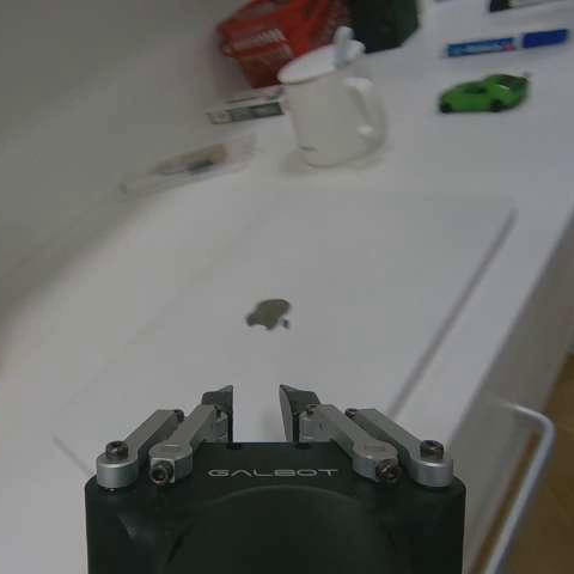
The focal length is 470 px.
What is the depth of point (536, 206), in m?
0.341
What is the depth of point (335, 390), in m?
0.277
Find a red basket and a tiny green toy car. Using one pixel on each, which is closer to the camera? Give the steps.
Red basket: at (268, 32), depth ≈ 70.7 cm
Tiny green toy car: at (499, 92), depth ≈ 46.0 cm
Depths: 46.0 < 70.7
Closer: tiny green toy car
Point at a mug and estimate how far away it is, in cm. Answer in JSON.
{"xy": [336, 114], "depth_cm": 45.7}
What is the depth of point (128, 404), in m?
0.337
